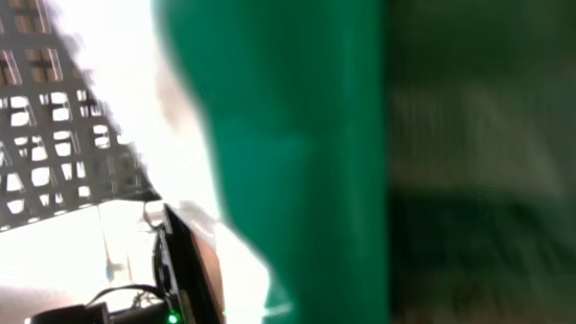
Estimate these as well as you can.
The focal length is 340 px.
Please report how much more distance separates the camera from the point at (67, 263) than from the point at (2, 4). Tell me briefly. Something like 278.3cm.
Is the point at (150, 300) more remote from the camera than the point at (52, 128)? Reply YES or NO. YES
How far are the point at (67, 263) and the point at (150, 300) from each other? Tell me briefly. Roughly 325.2cm.
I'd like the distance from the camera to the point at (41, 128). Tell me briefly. Depth: 25.8cm.
